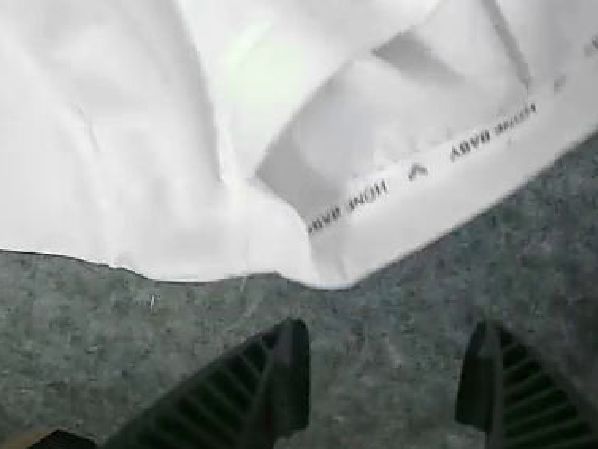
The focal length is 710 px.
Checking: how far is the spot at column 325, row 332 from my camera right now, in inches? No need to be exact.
I'd say 9 inches.

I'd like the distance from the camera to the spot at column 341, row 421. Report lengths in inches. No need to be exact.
10 inches or so.

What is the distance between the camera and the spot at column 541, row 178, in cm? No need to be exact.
The depth is 21 centimeters.

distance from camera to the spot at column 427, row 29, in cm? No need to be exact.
20 centimeters.

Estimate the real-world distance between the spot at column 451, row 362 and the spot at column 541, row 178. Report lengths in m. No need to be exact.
That's roughly 0.07 meters.

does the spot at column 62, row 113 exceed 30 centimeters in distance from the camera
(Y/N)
N

